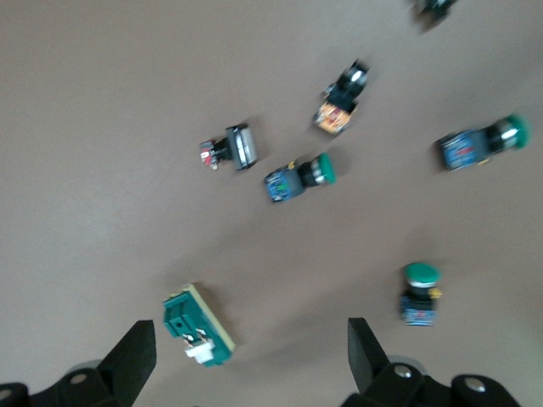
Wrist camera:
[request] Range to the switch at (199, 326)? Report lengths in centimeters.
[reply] 44.5
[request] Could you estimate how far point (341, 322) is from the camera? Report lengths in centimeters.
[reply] 46.0
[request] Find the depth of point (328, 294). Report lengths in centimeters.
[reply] 44.8
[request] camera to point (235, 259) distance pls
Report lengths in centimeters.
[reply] 44.9
